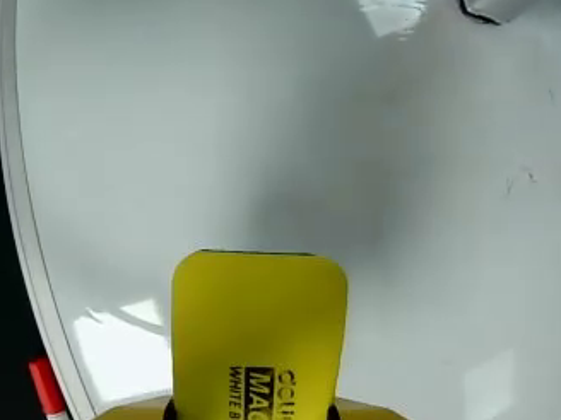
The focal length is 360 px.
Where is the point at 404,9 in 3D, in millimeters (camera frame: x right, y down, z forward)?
(99, -159, 240)

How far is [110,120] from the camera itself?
19.7cm

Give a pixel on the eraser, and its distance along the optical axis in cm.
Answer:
[257, 342], 8.7 cm

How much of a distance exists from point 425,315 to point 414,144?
114 millimetres

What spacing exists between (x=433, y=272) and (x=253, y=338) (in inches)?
6.92

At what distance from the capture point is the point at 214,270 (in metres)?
0.090

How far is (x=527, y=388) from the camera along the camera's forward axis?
0.774ft

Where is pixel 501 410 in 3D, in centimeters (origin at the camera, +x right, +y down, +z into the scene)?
(19.5, 16.3, 23.0)

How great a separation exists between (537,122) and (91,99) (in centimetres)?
35.1

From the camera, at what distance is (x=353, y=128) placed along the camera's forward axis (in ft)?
0.728

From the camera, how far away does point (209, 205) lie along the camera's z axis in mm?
203

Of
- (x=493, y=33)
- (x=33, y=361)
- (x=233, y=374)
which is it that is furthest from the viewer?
(x=493, y=33)

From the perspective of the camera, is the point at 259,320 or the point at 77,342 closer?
the point at 259,320

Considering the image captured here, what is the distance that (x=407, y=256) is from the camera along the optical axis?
22.1 centimetres

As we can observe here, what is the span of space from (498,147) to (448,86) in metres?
0.061

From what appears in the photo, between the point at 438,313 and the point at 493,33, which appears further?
the point at 493,33

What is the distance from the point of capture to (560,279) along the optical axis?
249 mm

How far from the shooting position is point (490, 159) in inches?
9.46
